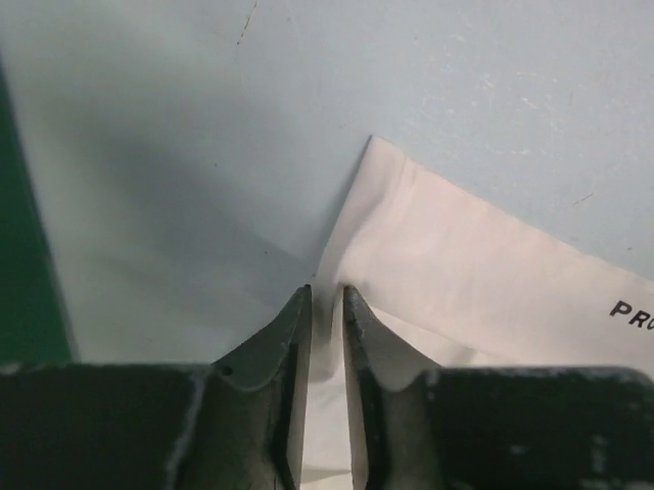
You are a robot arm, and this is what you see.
Can you tell how far the spot at pixel [133, 241] is from the camera? Round it. Spell it out. Sixteen centimetres.
Estimate the camera's range to the spot at pixel [231, 64]. Round it. Spell it out. Fourteen centimetres.
So how far is the spot at pixel [133, 241] from the spot at pixel [231, 64]? Round it. Spell it out. Eight centimetres.
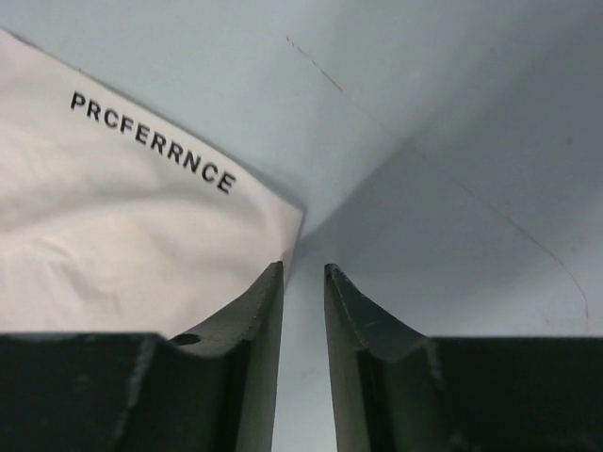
Can you tell how far the spot at pixel [482, 299] is from the camera? Round it. Spell it out. Fifteen centimetres.
Estimate the camera's range to the spot at pixel [151, 212]. Round it. Spell it out. Seventeen centimetres.
So how far is the spot at pixel [354, 99] from the spot at pixel [563, 113]? Round it. Spell it out. Seven centimetres.
